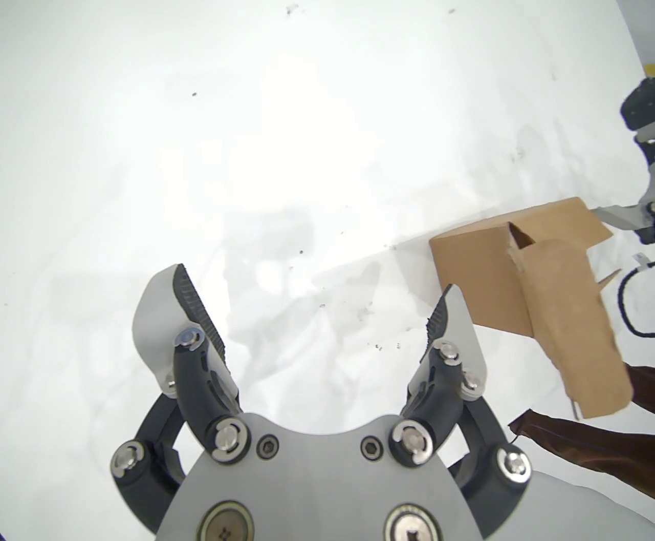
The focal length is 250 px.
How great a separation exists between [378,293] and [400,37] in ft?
0.786

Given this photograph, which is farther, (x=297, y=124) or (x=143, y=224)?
(x=297, y=124)

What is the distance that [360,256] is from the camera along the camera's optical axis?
0.698 ft

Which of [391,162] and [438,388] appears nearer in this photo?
[438,388]

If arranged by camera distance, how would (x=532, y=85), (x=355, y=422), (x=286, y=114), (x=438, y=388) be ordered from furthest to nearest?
(x=532, y=85) → (x=355, y=422) → (x=286, y=114) → (x=438, y=388)

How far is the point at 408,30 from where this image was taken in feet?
0.712

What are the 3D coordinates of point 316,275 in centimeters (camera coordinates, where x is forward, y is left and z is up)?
(20.4, 0.0, 0.0)

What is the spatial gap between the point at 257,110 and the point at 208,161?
2.21 inches

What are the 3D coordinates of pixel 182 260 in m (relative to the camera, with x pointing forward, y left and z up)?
(0.178, 0.099, 0.011)

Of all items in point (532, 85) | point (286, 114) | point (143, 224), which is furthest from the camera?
point (532, 85)

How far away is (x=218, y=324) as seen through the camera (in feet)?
0.609

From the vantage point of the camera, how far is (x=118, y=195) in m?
0.165

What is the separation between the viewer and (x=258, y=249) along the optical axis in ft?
0.628

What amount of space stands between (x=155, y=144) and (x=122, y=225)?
0.063 meters

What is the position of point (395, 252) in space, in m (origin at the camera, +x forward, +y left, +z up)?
(0.221, -0.071, 0.020)

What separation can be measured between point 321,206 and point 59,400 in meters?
0.243

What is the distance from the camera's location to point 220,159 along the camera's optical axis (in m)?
0.182

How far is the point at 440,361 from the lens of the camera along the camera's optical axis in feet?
0.246

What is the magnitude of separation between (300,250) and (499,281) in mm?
147

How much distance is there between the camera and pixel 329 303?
20.7 cm

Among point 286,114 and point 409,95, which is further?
point 409,95

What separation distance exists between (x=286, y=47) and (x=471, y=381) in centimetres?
25.7

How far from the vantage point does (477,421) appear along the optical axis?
71mm
